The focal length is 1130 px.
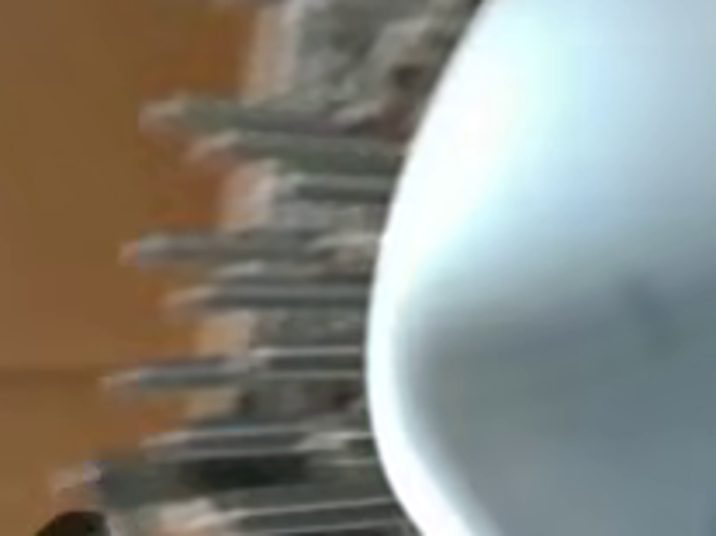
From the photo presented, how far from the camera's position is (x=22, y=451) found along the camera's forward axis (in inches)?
24.32

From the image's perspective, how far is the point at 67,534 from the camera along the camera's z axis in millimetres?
89

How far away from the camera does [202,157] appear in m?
0.615

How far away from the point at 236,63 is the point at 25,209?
13.5cm

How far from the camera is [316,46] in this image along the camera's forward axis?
1.558 feet

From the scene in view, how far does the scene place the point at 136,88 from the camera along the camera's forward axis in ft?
1.918

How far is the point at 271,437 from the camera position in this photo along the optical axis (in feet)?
1.344

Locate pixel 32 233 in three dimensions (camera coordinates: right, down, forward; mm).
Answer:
(-168, -19, 582)

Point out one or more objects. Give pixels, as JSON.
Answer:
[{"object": "grey dishwasher rack", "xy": [288, 205]}]

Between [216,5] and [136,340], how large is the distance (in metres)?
0.189

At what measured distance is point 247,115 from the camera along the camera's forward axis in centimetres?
42.9

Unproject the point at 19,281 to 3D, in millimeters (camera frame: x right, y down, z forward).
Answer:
(-176, 6, 587)

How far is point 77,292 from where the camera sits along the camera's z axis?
60.5 centimetres
